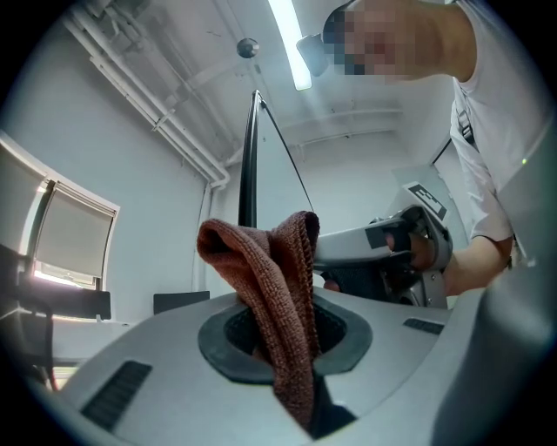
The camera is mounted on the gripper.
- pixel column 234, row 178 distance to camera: 8 feet
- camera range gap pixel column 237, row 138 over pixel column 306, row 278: 7 feet
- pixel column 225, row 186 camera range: 7 feet
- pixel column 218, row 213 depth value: 7 feet
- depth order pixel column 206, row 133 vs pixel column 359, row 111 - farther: pixel column 206, row 133
